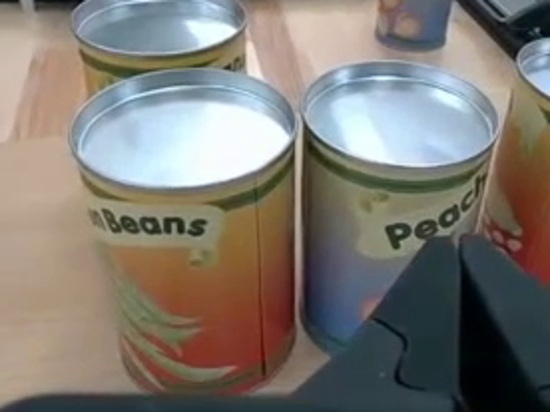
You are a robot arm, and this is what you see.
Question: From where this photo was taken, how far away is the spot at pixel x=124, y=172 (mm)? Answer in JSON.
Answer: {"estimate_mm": 188}

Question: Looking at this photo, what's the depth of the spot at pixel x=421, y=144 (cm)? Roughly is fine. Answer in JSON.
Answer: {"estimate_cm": 20}

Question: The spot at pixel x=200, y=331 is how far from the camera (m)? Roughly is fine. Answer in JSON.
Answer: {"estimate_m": 0.22}

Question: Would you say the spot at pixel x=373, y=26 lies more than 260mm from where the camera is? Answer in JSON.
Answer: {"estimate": true}

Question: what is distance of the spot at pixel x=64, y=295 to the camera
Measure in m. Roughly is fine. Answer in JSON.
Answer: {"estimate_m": 0.29}

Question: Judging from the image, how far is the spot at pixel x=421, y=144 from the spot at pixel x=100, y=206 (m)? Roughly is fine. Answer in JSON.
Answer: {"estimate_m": 0.10}

